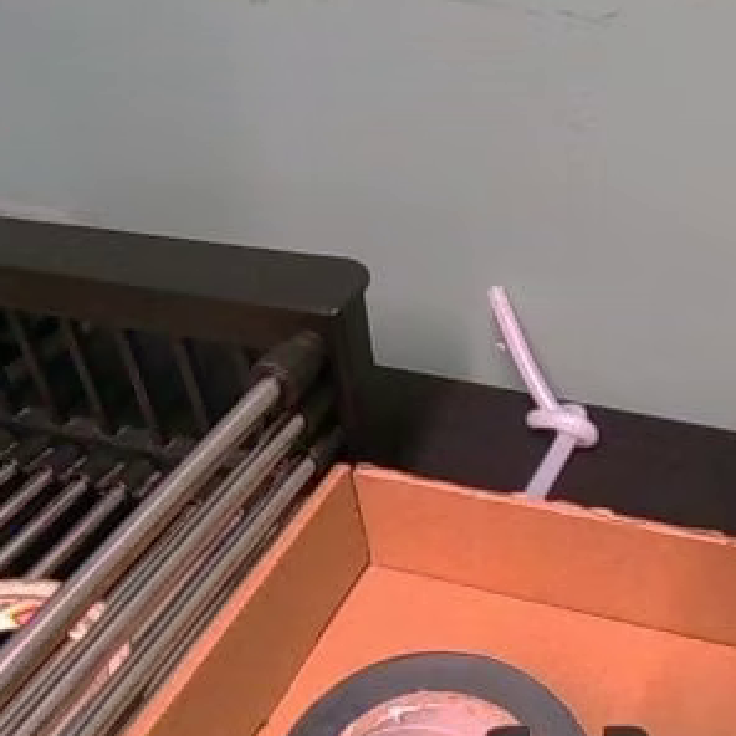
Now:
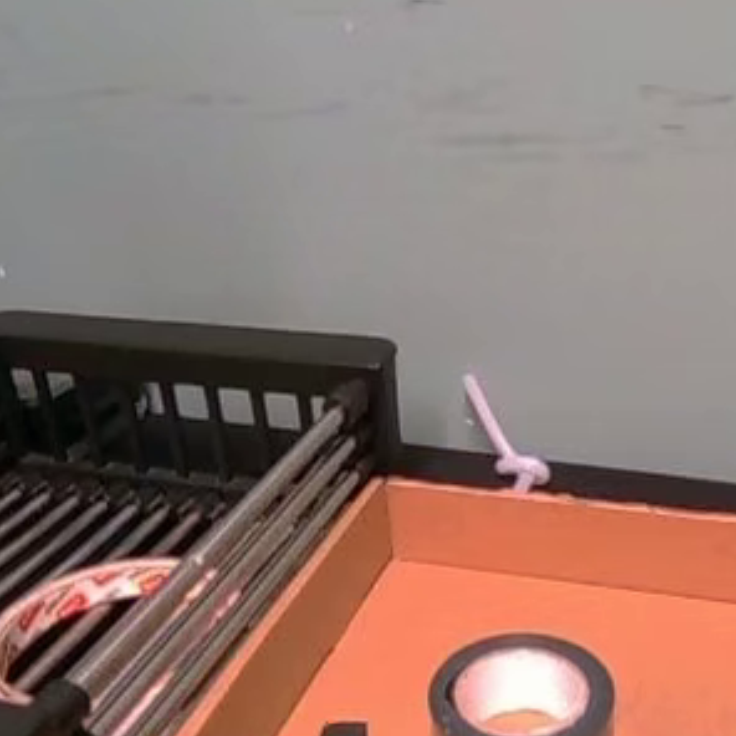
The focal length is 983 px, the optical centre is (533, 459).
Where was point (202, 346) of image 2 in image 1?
[110, 272]
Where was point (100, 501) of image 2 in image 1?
[6, 464]
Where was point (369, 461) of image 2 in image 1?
[330, 439]
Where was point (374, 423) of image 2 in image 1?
[335, 387]
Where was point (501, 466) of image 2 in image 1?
[534, 418]
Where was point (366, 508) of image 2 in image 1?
[322, 511]
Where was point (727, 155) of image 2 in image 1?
out of view
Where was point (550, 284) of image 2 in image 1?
[606, 170]
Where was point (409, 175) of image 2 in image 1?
[405, 6]
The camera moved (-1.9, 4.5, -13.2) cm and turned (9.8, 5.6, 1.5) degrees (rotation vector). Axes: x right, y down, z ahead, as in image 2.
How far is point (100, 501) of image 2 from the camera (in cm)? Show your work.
Match in image 1: (6, 464)
Lens distortion: small
With the camera's turn undone = (6, 464) rotated by (-9.8, -5.6, -1.5) degrees = (-133, 656)
Parallax in x = -133 - 100 = -233 px
Pixels from centre = -133 - 533 = -666 px
Depth = (focal length · move right - pixels from centre · move ahead) / parallax = (983 · (-1.9) - (-666) · (-13.2)) / (-233) = (-1867.7 - 8791.2) / (-233) = -10658.9 / (-233) = 45.7 cm
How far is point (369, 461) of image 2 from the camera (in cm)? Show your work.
Match in image 1: (330, 439)
Lens distortion: small
With the camera's turn undone = (330, 439) rotated by (-9.8, -5.6, -1.5) degrees = (226, 617)
Parallax in y = 617 - 461 = 156 px
Pixels from centre = 617 - 459 = 158 px
Depth = (focal length · move down - pixels from centre · move ahead) / parallax = (983 · 4.5 - 158 · (-13.2)) / 156 = (4423.5 - (-2085.6)) / 156 = 6509.1 / 156 = 41.7 cm
